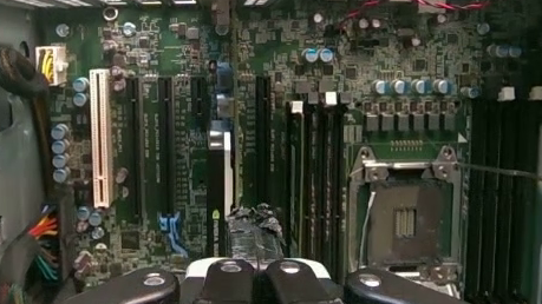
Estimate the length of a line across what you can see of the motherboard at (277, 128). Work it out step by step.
True size ≈ 27.4 cm
Endpoints: (52, 124), (471, 132)
Size in the image = √((471 - 52)² + (132 - 124)²) = 419 px
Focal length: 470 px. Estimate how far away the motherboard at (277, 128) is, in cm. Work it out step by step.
Depth = focal length · true size / size in the image = 470 · 27.4 / 419 = 30.7 cm
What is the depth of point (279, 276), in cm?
10.9
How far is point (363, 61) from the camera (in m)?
0.301
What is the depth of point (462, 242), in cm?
31.3
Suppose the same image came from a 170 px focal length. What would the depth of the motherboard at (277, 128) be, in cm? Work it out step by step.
Depth = focal length · true size / size in the image = 170 · 27.4 / 419 = 11.1 cm
